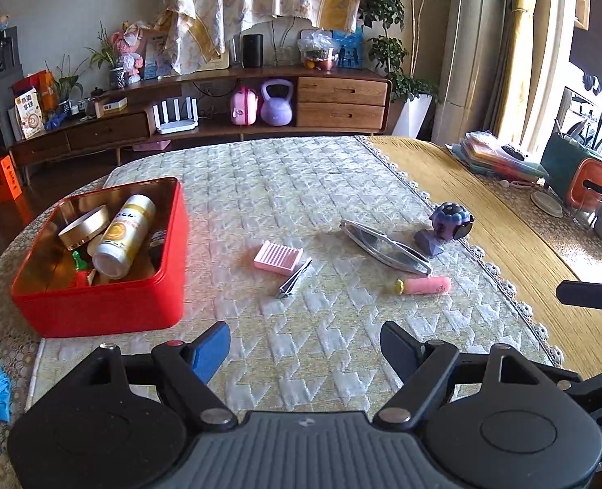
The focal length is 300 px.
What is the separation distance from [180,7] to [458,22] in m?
1.519

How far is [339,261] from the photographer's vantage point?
329mm

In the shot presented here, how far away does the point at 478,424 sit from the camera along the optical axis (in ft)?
0.149

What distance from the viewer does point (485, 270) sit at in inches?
12.69

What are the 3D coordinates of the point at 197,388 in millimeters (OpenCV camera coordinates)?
(-27, 37, 70)

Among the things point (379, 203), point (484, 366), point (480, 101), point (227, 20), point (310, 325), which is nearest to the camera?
point (484, 366)

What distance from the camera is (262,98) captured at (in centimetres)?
151.7

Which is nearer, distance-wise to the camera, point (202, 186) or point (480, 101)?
point (202, 186)

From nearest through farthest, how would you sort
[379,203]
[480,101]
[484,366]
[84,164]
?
[484,366]
[379,203]
[480,101]
[84,164]

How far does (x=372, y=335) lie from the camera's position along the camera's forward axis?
256 millimetres

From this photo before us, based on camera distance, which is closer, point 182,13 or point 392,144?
point 392,144

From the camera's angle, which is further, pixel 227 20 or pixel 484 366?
pixel 227 20

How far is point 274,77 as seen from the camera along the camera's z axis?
145.6 centimetres

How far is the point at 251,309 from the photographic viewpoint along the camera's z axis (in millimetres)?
276

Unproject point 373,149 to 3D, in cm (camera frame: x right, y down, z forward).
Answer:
(14.4, -19.2, 58.0)

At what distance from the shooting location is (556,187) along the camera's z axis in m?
0.490

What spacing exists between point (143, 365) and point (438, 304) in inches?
10.88

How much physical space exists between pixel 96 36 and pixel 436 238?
2146mm

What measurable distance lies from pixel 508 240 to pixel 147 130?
171.3 cm

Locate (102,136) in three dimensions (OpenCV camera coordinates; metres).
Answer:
(-1.147, -0.634, 1.409)

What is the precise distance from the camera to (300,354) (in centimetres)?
24.0

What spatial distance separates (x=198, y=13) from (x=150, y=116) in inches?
25.72

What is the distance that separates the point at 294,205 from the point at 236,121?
132.7 cm
